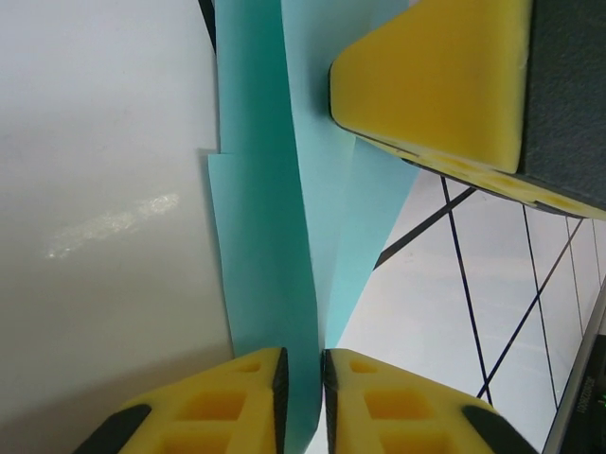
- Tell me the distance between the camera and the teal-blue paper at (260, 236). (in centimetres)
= 9.3
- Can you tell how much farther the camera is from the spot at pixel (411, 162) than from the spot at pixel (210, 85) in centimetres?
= 3.0
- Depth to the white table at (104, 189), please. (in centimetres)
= 7.7
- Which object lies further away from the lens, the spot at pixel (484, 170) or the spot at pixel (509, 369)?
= spot at pixel (509, 369)
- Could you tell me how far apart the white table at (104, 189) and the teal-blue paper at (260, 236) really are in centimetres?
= 3.6
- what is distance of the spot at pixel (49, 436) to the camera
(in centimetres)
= 6.9
